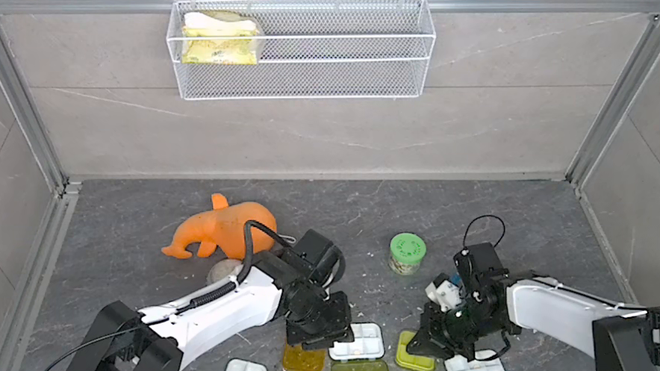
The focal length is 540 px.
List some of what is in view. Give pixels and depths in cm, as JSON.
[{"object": "green lidded jar", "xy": [406, 251], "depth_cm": 104.3}]
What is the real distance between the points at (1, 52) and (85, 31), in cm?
15.8
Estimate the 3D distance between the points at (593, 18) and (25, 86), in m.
1.079
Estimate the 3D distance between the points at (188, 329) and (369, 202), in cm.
73.2
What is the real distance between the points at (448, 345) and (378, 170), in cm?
52.7
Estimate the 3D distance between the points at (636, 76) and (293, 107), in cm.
65.8
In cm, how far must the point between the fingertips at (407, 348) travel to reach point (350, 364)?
10.2
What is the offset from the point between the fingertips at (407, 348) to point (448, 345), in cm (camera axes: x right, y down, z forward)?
4.5, -2.5, -9.0
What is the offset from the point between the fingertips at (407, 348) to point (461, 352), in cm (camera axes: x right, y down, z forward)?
6.7, -1.3, -8.3
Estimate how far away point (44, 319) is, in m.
1.010
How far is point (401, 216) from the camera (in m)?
1.168
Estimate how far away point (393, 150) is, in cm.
121.8
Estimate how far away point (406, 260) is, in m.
1.040
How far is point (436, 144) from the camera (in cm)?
119.4
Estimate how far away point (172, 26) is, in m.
0.880
